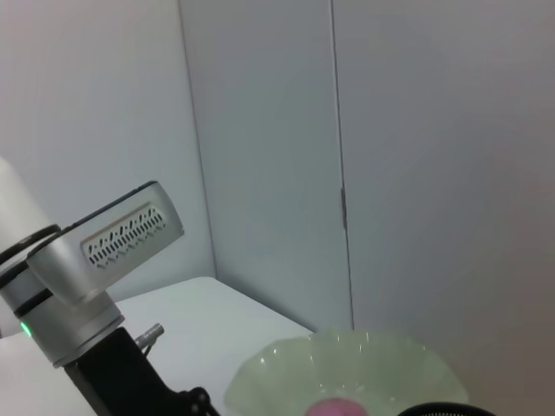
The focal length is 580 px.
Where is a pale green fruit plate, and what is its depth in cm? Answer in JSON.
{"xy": [384, 372], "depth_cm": 61.0}
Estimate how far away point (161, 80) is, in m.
0.924
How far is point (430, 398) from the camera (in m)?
0.556
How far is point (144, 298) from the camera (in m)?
0.948
